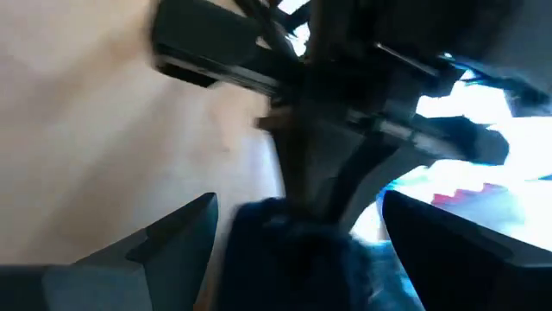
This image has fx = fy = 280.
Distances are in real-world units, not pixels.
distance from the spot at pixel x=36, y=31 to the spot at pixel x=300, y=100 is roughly 15.8 cm
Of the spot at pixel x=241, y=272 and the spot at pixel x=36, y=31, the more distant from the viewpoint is the spot at pixel x=36, y=31.
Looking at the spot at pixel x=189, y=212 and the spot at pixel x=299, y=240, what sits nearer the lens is the spot at pixel x=189, y=212.
